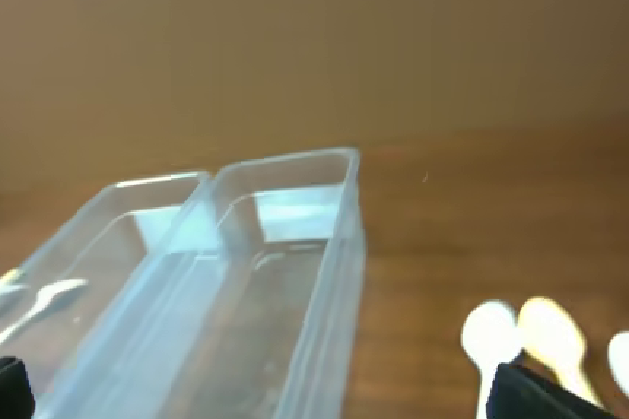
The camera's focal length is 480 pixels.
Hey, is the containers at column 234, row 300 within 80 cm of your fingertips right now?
yep
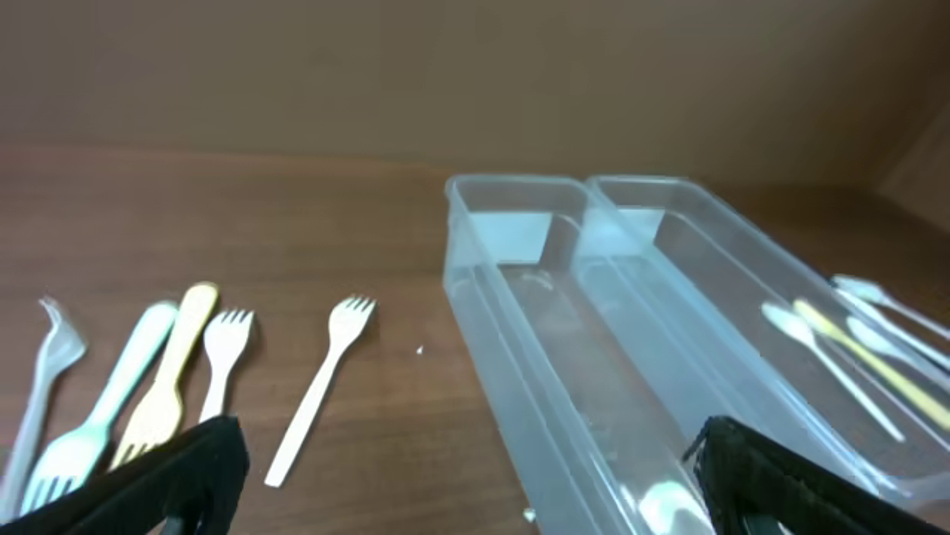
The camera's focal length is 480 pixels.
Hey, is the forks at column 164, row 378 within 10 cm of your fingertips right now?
nope
